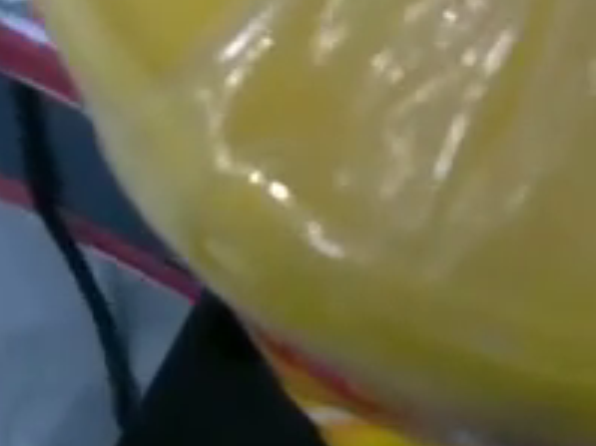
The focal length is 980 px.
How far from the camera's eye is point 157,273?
118.7 cm

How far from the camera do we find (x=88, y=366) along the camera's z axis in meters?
1.220

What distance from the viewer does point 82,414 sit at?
1.206 metres

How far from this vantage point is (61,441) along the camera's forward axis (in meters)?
1.203

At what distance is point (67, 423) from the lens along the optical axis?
1.207 meters
